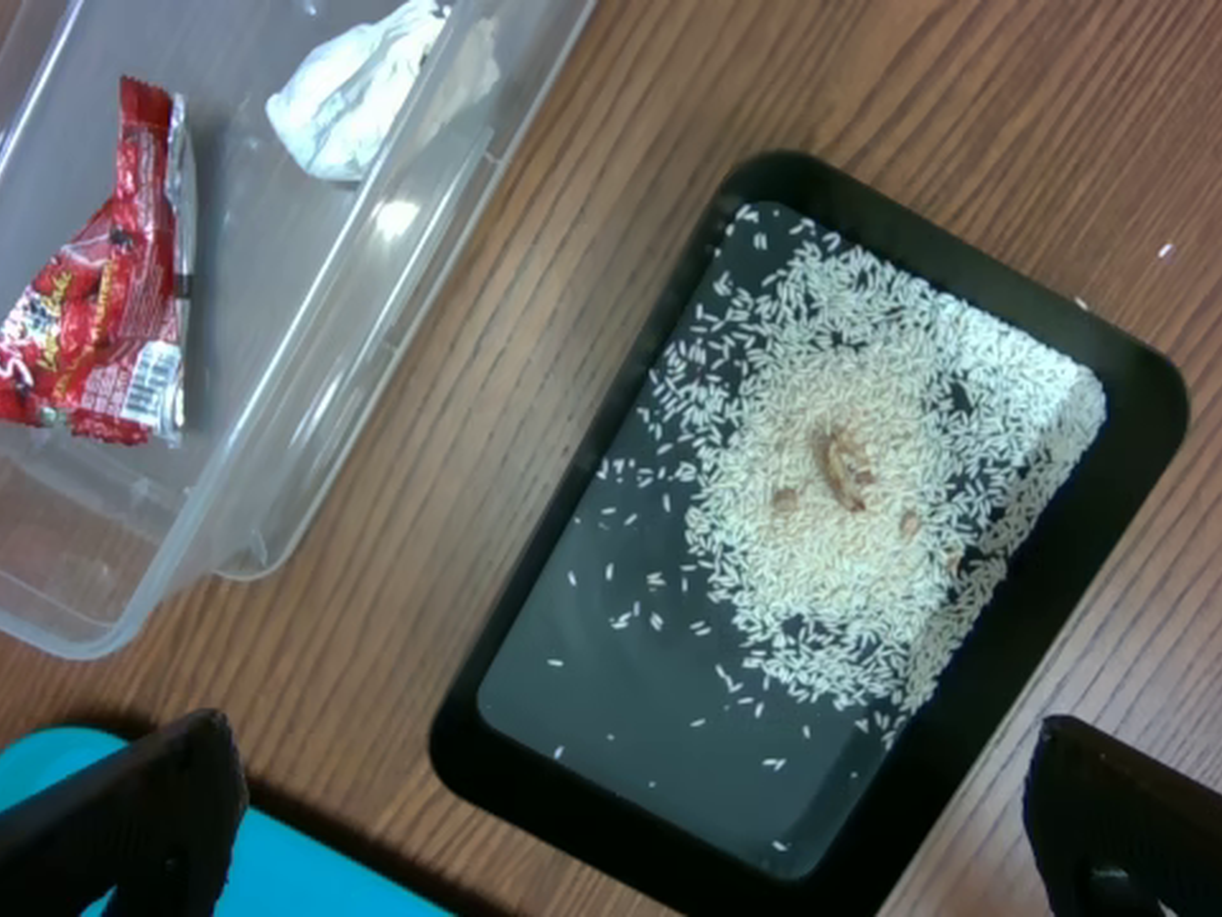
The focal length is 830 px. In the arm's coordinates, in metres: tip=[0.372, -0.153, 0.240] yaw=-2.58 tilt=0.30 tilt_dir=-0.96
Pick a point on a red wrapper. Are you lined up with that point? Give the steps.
Red wrapper: pixel (80, 370)
Spot straight below the gripper: (641, 462)
Error right in the picture: about -0.210 m
Error up in the picture: about 0.036 m
Picture right, in the arm's axes = (cos(yaw), sin(yaw)) = (cos(-2.58), sin(-2.58)) = (-0.846, -0.533)
Picture up, in the arm's axes = (-sin(yaw), cos(yaw)) = (0.533, -0.846)
Move = error right * picture right + error up * picture up = -0.210 * (-0.846, -0.533) + 0.036 * (0.533, -0.846) = (0.197, 0.081) m
New position = tip + move = (0.372, -0.153) + (0.197, 0.081) = (0.569, -0.072) m
Length of the move = sqrt(0.197^2 + 0.081^2) = 0.213 m
Lined up (within 0.02 m)? 0.213 >= 0.02, so no
